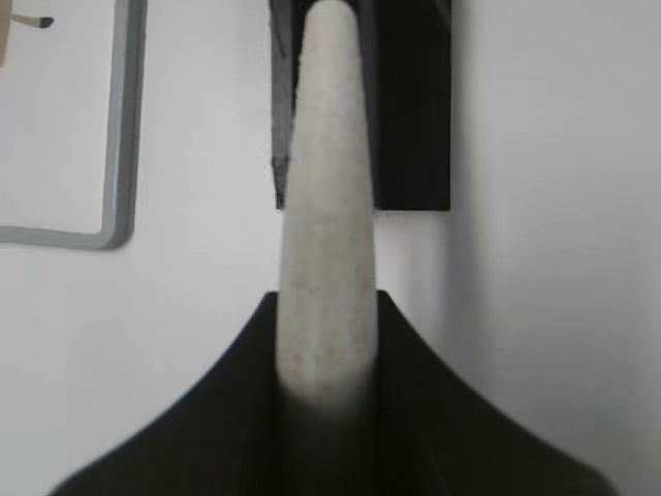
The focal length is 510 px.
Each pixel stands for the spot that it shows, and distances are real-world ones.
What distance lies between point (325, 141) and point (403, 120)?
0.133 metres

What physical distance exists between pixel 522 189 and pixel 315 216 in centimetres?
15.7

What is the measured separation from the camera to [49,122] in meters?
0.247

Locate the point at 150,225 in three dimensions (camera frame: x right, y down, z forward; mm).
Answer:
(-89, -1, 248)

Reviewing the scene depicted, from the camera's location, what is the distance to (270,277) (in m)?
0.242

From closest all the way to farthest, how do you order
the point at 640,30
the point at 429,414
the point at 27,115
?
1. the point at 429,414
2. the point at 640,30
3. the point at 27,115

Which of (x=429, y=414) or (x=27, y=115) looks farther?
(x=27, y=115)

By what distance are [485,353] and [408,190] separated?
82 mm

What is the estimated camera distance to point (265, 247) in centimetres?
24.2

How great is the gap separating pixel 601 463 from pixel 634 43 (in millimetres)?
185

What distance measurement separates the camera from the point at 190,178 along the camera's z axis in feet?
0.802

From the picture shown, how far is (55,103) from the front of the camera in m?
0.246

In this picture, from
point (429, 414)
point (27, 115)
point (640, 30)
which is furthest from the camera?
point (27, 115)

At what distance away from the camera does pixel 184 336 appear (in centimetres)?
24.8

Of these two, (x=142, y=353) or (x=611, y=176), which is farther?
(x=142, y=353)

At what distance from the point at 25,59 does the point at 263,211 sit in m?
0.137

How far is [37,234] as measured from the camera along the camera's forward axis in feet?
0.818

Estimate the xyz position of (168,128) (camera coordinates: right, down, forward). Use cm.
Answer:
(-7.9, -4.8, 24.5)

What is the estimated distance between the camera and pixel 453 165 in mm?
230

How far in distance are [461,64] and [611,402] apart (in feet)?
0.539

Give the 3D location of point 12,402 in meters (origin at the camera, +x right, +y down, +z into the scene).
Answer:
(-0.163, 0.089, 0.260)

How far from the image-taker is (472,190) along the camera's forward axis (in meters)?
0.229

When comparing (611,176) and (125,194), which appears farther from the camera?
(125,194)
